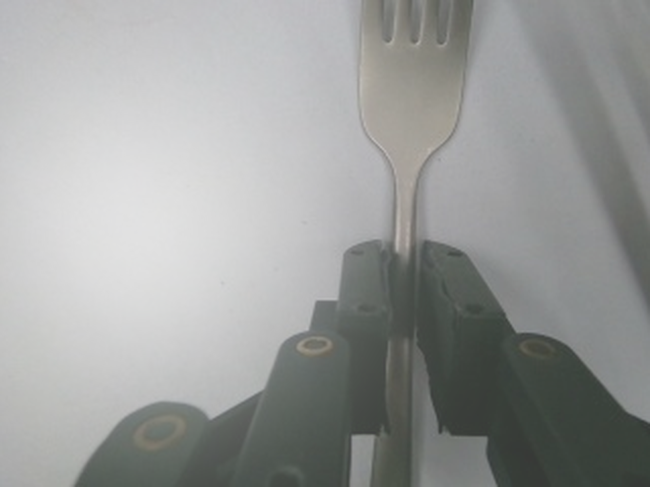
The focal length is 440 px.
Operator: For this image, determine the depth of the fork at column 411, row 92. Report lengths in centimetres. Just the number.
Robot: 8.3
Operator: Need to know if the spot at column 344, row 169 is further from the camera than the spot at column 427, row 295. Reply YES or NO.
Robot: YES
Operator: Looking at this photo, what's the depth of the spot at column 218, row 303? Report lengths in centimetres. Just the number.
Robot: 11.2
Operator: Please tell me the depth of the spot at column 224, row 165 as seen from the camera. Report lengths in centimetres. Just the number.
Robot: 10.6
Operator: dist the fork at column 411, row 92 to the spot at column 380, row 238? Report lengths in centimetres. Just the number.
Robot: 3.2
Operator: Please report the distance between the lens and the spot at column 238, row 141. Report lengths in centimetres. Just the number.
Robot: 10.5
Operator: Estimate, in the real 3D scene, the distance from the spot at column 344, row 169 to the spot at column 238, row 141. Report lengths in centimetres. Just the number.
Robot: 2.6
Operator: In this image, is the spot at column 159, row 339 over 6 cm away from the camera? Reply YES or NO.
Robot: YES
